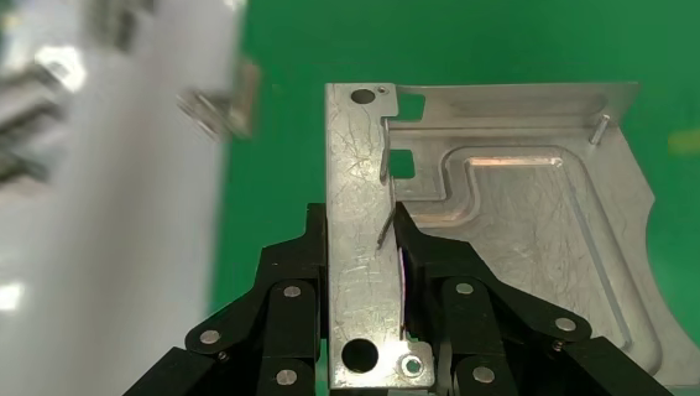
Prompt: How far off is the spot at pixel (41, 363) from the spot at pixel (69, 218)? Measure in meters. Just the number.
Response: 0.153

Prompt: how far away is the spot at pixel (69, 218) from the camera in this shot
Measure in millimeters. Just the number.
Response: 563

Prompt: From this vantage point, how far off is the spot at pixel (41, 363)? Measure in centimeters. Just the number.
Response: 49.2

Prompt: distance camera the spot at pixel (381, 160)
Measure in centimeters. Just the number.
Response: 17.1

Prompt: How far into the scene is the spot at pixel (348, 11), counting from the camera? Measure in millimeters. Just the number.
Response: 429

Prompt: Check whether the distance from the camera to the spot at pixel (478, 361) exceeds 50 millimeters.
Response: Yes

